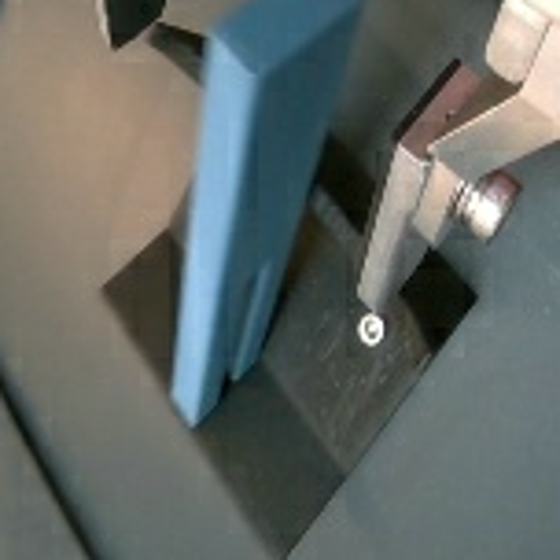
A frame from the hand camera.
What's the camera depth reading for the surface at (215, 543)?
29.2 centimeters
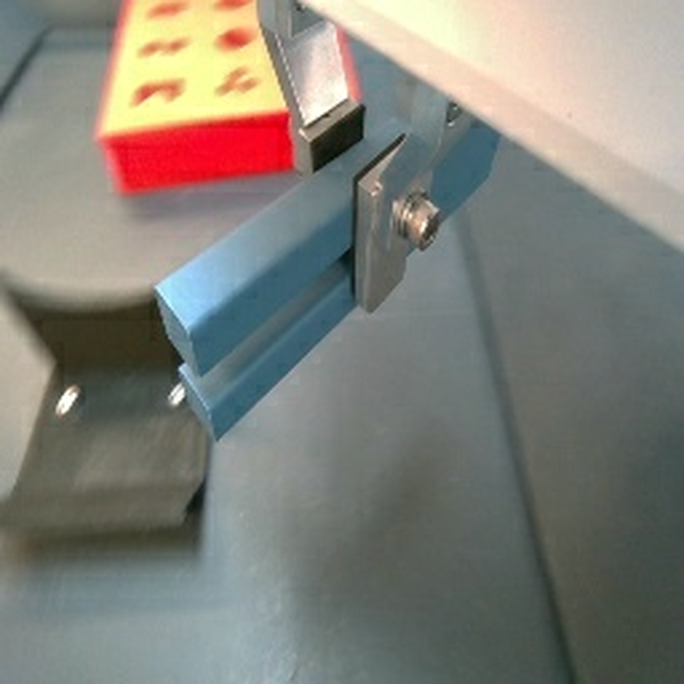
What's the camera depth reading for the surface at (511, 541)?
25.3 centimeters
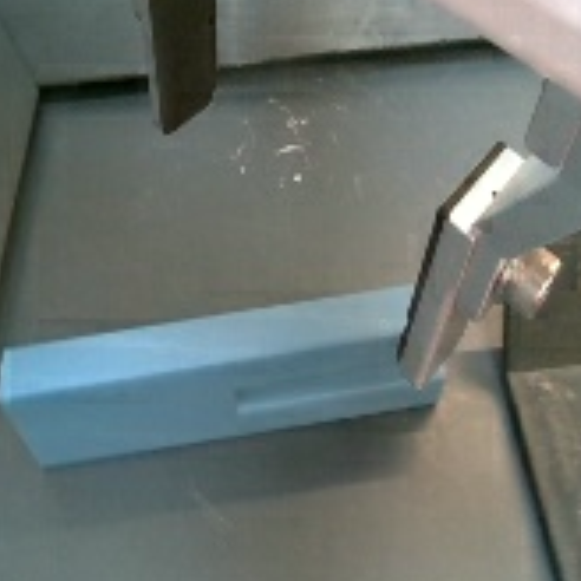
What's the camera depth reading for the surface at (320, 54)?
30.0 centimeters
